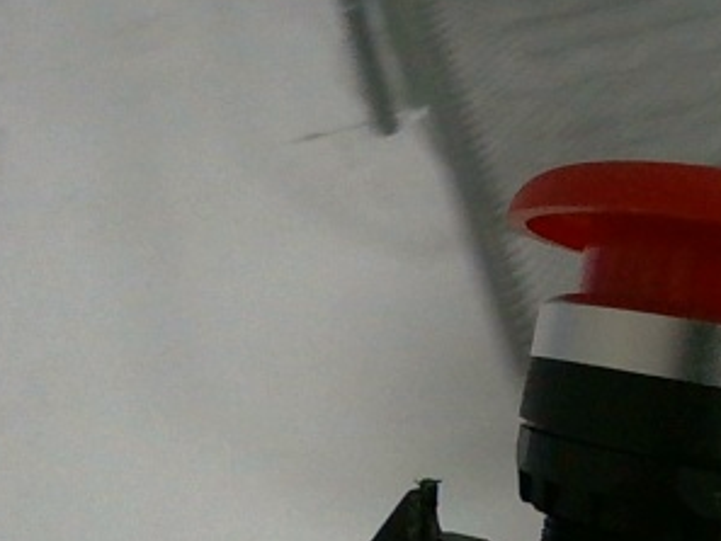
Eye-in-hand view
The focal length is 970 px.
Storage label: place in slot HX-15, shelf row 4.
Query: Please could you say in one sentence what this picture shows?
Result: It is a close view of a red mushroom-head push button with a silver and black base, in front of a pale grey background.
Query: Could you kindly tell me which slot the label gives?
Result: The label gives slot HX-15.
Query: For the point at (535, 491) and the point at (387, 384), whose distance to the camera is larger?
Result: The point at (387, 384)
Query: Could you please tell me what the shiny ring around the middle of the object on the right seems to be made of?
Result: Silvery metal, by the look of it
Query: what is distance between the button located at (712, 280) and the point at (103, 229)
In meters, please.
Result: Approximately 0.328 m
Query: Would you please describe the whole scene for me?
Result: A red mushroom-shaped push button with a silver collar and a black body stands at the right, cut off by the edge of the photo. Behind it are a plain pale surface and a grey textured area, with a blurry dark strip near the top. A small part of something black and pointed shows at the bottom.
